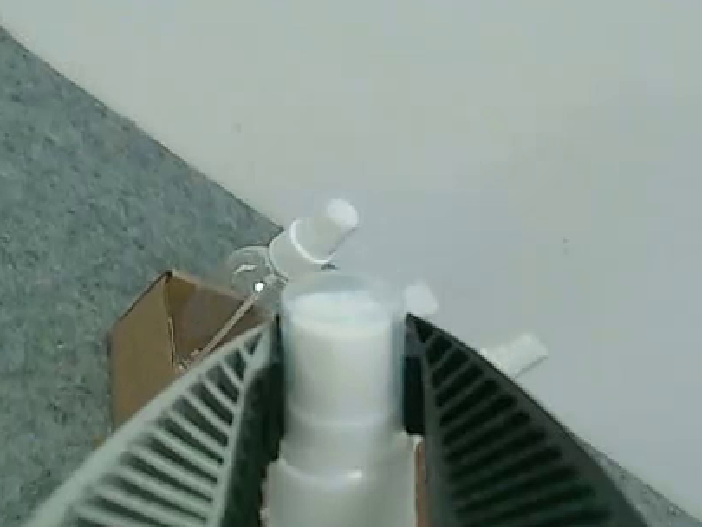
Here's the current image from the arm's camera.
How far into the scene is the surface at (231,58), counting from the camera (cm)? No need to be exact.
50 cm
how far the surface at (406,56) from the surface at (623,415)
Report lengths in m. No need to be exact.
0.38 m
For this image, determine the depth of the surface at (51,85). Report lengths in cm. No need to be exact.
44 cm
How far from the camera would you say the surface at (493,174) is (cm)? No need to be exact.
54 cm
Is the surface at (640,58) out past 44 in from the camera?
no
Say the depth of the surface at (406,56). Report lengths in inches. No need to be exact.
19 in
